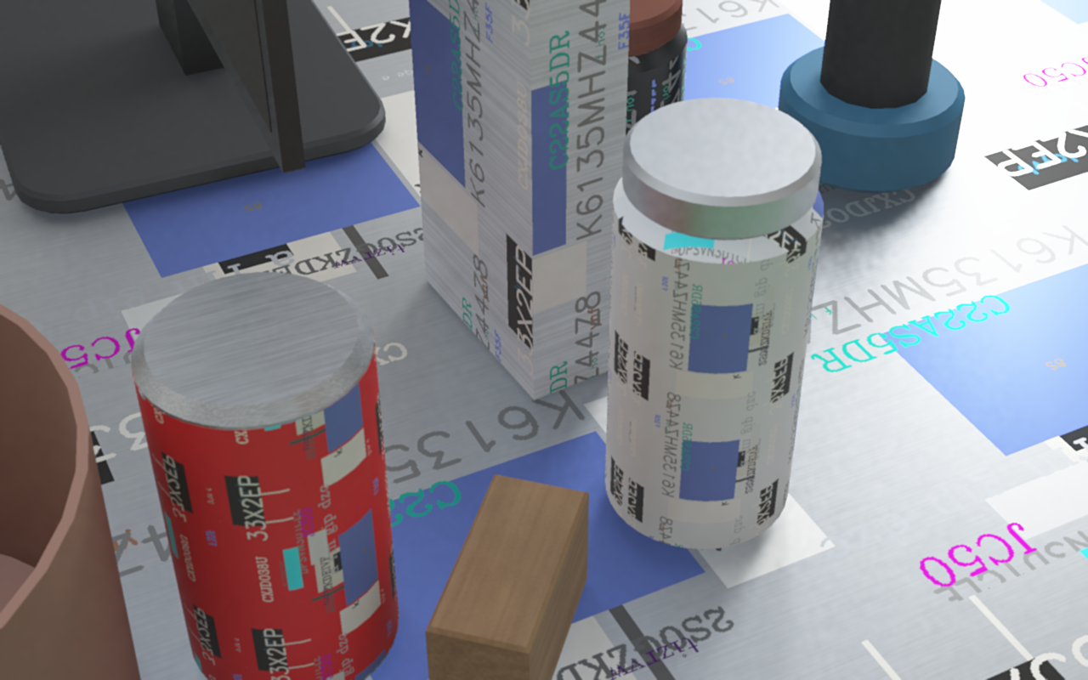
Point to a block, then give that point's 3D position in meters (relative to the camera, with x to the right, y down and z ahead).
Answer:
[512,586], at (-0.009, 0.073, 0.478)

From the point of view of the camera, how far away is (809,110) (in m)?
0.70

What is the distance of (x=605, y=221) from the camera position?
1.879ft

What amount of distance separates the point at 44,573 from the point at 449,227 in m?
0.27

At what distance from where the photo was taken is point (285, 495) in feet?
1.43

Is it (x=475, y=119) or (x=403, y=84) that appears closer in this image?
(x=475, y=119)

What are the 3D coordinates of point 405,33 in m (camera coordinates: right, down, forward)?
(-0.071, -0.156, 0.828)

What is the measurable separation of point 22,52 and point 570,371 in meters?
0.36

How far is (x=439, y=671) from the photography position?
1.562 feet

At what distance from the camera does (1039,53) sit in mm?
810

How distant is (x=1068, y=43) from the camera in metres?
0.82

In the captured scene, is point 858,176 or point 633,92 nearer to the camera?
point 633,92

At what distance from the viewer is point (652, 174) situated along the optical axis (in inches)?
18.29

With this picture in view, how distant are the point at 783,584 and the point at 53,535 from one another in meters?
0.24

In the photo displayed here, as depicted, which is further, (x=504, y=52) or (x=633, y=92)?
(x=633, y=92)

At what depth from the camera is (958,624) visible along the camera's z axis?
521 millimetres

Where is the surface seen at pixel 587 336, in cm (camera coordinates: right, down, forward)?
(1.6, -0.1, 60.1)

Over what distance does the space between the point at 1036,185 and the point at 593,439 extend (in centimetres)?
25.9
